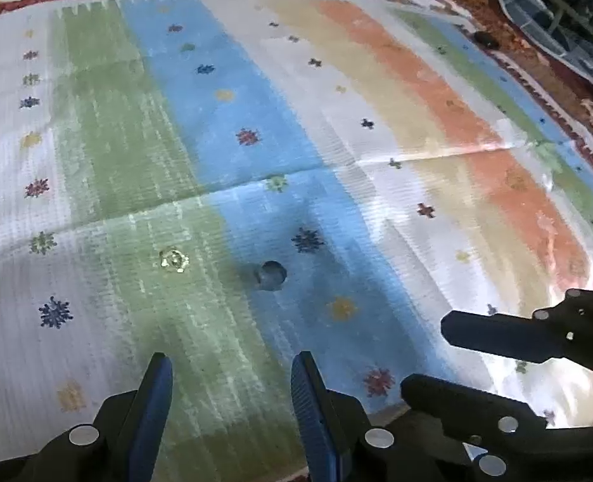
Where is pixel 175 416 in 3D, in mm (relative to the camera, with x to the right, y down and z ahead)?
(-70, 105, 209)

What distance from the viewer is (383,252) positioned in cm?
32.0

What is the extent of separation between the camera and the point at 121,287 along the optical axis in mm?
242

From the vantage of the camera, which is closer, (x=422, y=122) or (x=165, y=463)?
(x=165, y=463)

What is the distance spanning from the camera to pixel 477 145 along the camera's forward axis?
472 millimetres

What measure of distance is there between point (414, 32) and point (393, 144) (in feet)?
1.34

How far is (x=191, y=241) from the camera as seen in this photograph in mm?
277

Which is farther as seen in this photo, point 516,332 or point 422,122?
point 422,122

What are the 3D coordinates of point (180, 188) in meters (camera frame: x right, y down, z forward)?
(-0.092, -0.043, 0.300)

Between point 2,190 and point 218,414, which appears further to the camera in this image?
point 2,190

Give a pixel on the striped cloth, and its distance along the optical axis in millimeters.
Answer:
(110, 155), 299 millimeters

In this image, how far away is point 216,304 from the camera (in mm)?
257

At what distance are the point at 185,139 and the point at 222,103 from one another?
0.07 m

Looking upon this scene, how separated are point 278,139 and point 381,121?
5.49 inches

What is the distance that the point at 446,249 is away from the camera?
345 millimetres

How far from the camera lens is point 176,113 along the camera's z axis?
34.5 centimetres

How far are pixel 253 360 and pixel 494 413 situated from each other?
164 mm

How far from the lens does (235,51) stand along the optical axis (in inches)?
17.04
